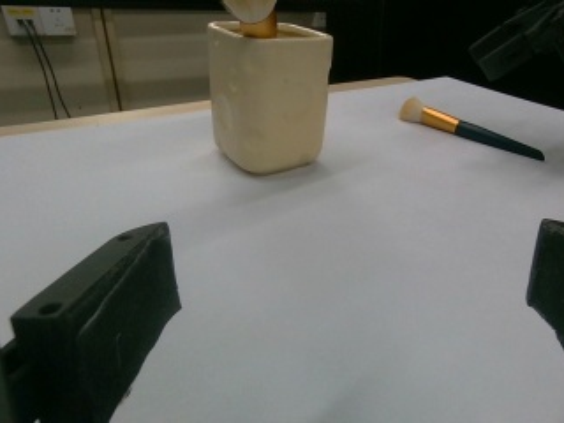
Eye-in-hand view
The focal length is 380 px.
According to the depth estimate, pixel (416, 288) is 21.7 centimetres from the camera.
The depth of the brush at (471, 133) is 41.9 centimetres.
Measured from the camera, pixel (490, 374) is 16.9 centimetres away.
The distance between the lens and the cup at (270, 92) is 28.4 centimetres.
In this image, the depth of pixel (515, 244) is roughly 25.6 centimetres.
